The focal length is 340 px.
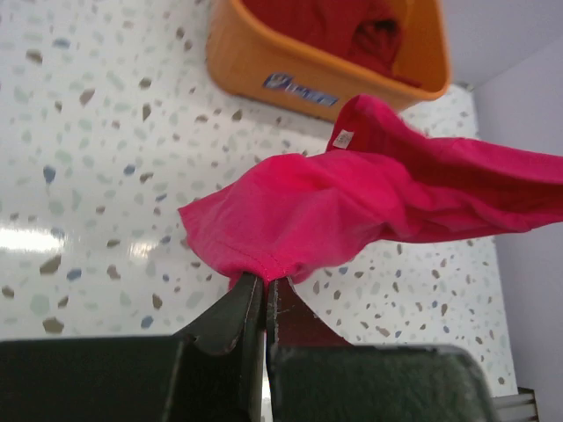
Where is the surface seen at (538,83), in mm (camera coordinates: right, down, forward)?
(573, -296, 772)

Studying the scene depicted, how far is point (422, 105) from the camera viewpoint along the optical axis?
0.77 metres

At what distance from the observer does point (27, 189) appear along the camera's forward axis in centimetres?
39.2

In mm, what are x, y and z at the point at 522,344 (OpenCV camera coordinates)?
(499, 277, 720)

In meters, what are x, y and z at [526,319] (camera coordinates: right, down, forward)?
(0.508, 0.224, 0.719)

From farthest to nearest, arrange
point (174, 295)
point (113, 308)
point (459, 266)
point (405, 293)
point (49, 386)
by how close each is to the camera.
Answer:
1. point (459, 266)
2. point (405, 293)
3. point (174, 295)
4. point (113, 308)
5. point (49, 386)

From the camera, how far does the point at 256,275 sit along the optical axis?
126 mm

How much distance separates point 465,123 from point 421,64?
31.3 cm

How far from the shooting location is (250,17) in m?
0.39

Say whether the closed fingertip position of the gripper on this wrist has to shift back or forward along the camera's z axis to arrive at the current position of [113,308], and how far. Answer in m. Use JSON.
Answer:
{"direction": "forward", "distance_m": 0.254}

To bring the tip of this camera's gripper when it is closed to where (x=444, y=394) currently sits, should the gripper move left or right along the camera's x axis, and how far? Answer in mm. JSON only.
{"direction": "right", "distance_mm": 22}

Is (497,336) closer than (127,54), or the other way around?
(127,54)

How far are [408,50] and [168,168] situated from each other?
0.48 meters

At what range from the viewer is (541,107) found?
75.9 centimetres

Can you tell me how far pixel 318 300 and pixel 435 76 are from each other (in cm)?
41.4

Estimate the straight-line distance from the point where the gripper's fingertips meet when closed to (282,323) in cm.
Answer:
6.5

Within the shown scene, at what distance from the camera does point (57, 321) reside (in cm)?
37.5

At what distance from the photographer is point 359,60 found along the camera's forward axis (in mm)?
538

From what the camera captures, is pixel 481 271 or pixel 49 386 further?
pixel 481 271

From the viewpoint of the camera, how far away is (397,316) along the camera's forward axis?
0.59 m

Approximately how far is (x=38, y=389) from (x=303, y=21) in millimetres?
518

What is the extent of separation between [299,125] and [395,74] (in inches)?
8.63

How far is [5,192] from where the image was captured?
1.254 ft

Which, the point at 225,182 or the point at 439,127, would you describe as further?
the point at 439,127

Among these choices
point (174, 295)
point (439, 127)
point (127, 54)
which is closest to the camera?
point (174, 295)

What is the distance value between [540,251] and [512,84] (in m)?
0.41

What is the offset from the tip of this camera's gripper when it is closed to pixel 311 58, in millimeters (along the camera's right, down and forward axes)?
(39, -218, 277)
